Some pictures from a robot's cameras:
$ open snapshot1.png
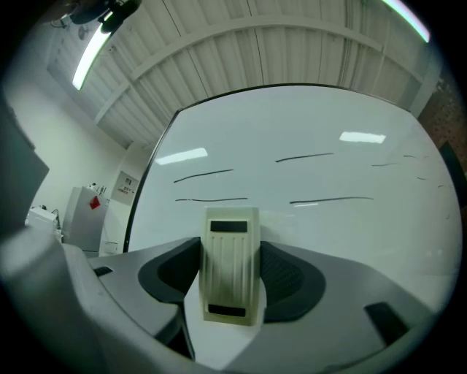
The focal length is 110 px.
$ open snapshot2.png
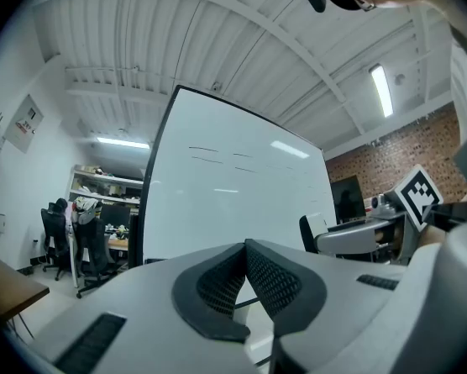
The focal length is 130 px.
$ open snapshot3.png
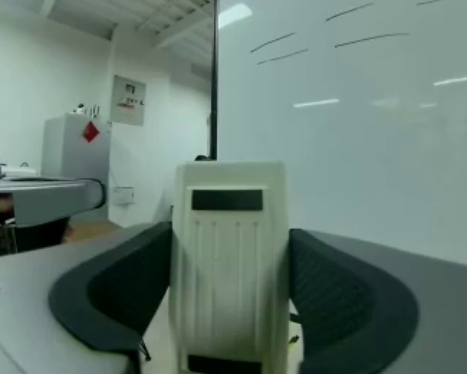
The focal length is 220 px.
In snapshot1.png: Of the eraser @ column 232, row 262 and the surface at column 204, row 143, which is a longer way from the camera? surface at column 204, row 143
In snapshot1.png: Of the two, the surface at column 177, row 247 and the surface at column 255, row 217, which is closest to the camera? surface at column 177, row 247
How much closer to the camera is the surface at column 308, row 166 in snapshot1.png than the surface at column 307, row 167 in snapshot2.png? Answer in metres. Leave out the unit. 0.621
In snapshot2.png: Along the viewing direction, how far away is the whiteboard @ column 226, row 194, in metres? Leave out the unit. 0.451
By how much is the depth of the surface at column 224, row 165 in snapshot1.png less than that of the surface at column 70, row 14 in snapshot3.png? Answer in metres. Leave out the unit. 1.527
